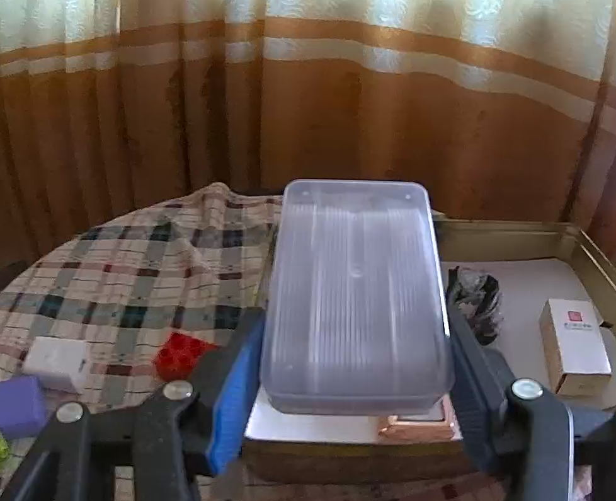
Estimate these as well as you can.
I'm trying to figure out if point x=502, y=224 or point x=565, y=159 is closer to the camera. Which? Reply in plain English. Point x=502, y=224 sits closer.
For point x=310, y=392 and point x=591, y=164, whose distance to the camera is larger? Reply in plain English. Probably point x=591, y=164.
camera to point x=577, y=178 distance pls
Reply in plain English. Estimated at 477mm.
Depth to point x=605, y=65, please. Reply in plain English. The depth is 376mm.
990mm — is point x=337, y=60 closer than that to the camera? Yes
